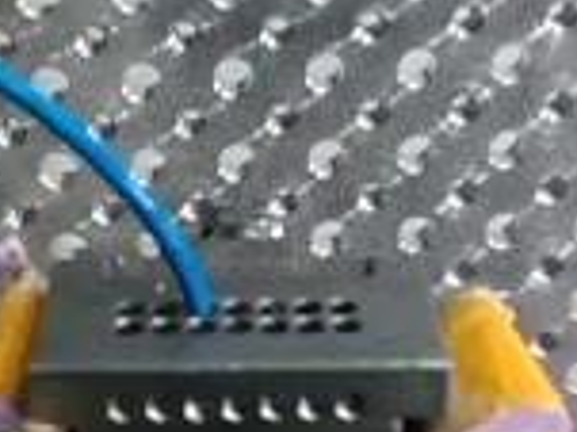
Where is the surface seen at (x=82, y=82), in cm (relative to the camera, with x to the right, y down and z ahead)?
(-4.5, -2.9, 24.5)

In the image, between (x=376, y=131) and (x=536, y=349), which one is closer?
(x=376, y=131)

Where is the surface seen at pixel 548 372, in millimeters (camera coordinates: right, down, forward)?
(62, 37, 281)

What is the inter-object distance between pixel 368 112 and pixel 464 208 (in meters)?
0.032

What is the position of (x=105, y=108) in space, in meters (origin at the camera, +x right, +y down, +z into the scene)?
(-0.040, -0.023, 0.248)

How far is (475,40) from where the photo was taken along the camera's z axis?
245 millimetres

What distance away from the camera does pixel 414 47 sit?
9.65 inches

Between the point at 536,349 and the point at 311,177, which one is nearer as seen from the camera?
the point at 311,177

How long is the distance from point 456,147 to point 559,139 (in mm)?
23

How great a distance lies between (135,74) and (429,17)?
6.4 cm

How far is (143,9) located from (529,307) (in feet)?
0.372

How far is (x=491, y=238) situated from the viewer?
0.266 m

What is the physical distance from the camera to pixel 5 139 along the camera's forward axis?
25.1 cm

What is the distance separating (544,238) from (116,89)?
0.336 feet

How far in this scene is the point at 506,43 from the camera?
24.6 centimetres

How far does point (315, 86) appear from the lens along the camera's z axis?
24.7 centimetres

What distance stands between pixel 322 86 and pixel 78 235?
6.6cm

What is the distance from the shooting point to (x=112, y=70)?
0.244 metres

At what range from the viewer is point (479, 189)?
0.260 meters

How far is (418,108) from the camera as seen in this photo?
0.251 meters
